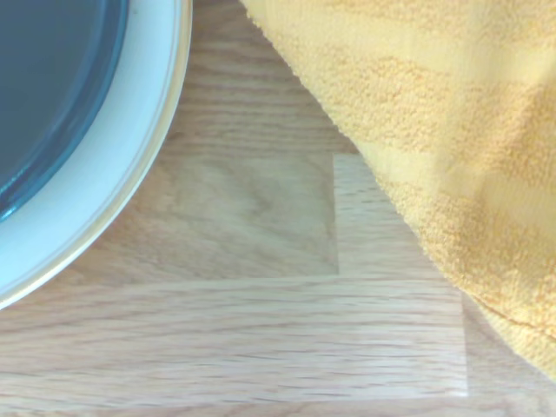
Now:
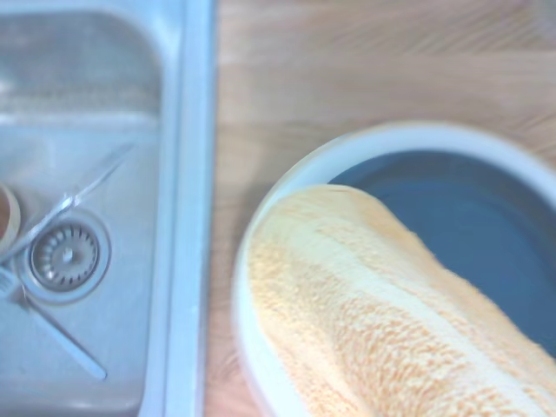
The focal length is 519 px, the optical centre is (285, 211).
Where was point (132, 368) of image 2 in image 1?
out of view
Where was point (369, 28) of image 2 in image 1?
out of view
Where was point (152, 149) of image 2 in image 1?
out of view
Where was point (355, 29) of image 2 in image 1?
out of view
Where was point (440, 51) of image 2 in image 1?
out of view
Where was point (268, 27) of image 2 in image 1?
out of view
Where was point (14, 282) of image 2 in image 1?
out of view
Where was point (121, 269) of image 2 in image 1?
out of view
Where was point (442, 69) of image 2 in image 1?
out of view
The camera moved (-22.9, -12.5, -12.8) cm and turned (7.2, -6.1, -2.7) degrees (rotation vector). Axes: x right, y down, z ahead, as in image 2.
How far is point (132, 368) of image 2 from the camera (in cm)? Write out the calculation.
Match in image 1: out of view, so can't triangulate
Depth ≈ 39.7 cm
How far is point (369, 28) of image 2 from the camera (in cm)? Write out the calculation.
Match in image 1: out of view, so can't triangulate
Depth ≈ 41.2 cm
